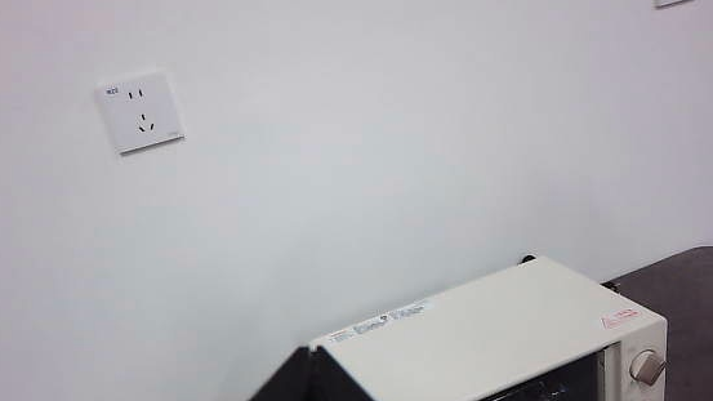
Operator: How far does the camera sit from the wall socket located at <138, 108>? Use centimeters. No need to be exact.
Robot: ~76 centimeters
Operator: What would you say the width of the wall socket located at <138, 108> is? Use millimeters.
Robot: ~86 millimeters
